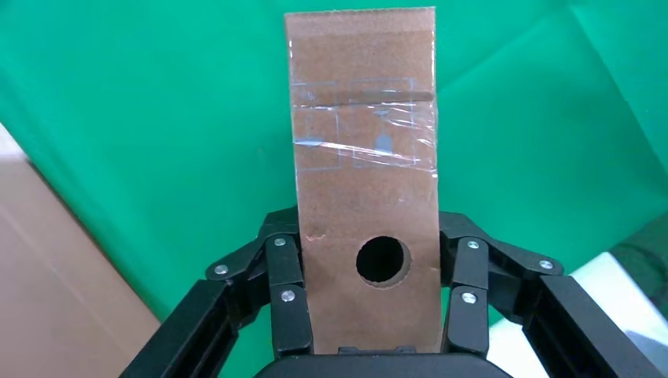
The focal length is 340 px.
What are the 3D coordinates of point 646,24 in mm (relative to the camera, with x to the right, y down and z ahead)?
(344, -187, 376)

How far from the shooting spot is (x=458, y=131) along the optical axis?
368 mm

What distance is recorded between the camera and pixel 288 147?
37.1 cm

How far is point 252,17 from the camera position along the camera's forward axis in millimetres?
348

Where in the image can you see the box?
(362, 157)

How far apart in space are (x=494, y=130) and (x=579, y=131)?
0.105 m

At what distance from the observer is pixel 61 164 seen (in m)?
0.356

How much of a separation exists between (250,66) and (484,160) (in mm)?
265

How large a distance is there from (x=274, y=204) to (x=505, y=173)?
0.830 ft

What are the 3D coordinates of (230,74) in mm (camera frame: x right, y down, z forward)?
(-109, -124, 355)

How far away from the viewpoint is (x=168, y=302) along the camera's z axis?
1.281 feet

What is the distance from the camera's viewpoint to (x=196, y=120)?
0.360 meters

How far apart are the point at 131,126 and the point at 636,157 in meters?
0.568

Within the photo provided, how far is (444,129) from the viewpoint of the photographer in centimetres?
36.7

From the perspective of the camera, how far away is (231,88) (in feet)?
1.173
